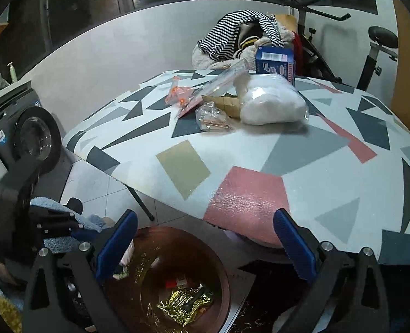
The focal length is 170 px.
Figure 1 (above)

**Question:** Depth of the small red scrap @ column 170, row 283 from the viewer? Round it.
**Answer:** approximately 41 cm

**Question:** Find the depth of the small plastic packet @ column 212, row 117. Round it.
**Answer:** approximately 23 cm

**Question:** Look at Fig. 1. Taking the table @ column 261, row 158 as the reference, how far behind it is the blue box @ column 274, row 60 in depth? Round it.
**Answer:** approximately 7 cm

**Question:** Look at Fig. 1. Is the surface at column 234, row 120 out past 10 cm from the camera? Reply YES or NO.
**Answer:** YES

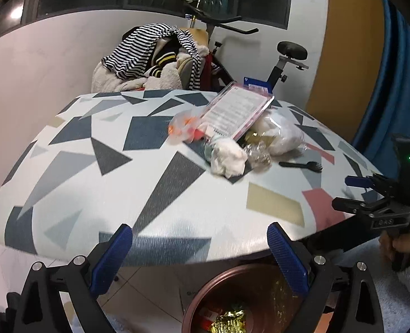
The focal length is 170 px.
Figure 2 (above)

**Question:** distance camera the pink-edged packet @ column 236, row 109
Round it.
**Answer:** approximately 31 cm

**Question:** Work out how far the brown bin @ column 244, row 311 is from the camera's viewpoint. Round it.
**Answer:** approximately 37 cm

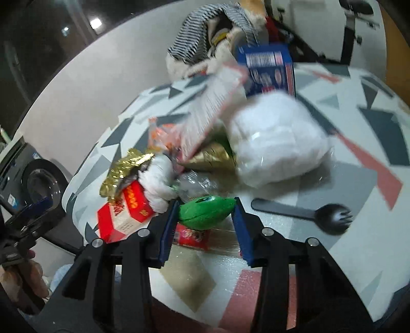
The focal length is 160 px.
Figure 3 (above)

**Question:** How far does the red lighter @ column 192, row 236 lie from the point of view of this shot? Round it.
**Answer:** approximately 14 cm

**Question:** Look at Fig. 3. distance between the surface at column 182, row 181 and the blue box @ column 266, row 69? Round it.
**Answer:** approximately 18 cm

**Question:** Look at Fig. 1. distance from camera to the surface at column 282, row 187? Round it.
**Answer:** approximately 15 cm

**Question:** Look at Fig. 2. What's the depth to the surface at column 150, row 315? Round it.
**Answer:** approximately 40 cm

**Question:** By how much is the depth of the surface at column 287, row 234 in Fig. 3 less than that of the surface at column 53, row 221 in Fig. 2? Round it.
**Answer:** 2 cm

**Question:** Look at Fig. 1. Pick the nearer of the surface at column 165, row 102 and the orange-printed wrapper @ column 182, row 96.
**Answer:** the orange-printed wrapper @ column 182, row 96

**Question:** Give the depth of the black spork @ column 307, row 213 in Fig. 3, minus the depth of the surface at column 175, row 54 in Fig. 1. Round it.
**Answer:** -89 cm

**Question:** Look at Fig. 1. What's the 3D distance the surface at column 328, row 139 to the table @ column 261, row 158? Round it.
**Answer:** approximately 11 cm

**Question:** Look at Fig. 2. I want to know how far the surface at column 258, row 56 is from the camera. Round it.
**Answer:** approximately 115 cm

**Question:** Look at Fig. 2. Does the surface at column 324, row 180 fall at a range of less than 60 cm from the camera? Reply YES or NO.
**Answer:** YES

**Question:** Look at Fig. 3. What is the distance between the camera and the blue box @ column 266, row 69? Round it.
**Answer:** approximately 18 cm

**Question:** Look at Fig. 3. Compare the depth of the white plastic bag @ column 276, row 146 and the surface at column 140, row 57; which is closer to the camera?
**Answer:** the white plastic bag @ column 276, row 146

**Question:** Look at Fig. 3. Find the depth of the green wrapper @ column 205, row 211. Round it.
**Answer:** approximately 10 cm

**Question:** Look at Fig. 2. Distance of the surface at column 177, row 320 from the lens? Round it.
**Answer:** approximately 40 cm

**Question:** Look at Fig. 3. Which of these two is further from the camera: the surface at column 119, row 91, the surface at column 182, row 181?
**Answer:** the surface at column 119, row 91

